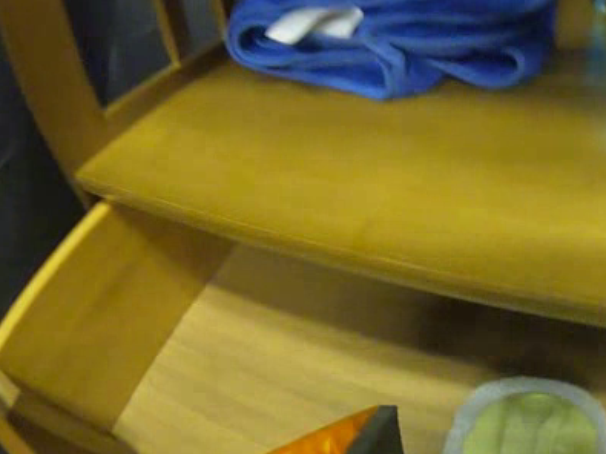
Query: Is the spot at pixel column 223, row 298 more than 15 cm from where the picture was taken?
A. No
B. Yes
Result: B
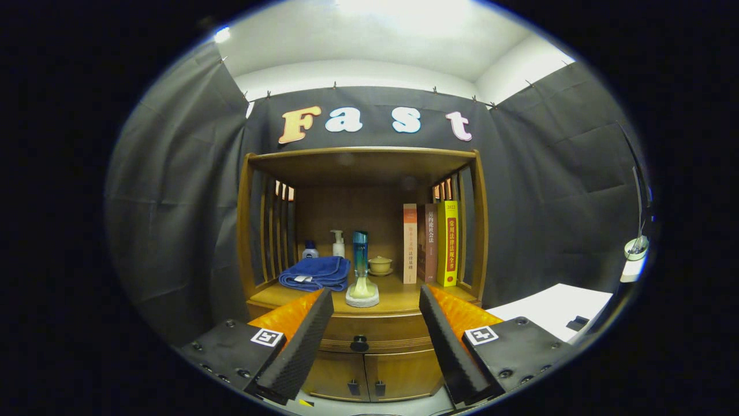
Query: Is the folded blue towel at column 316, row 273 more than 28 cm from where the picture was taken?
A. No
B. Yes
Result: B
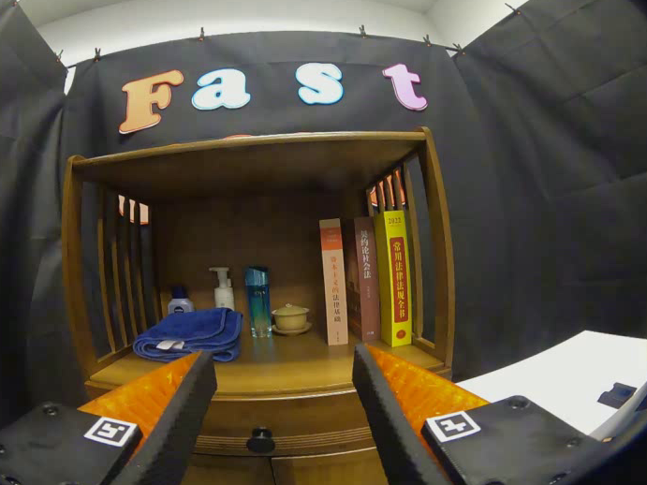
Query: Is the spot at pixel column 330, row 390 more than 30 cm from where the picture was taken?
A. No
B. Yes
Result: B
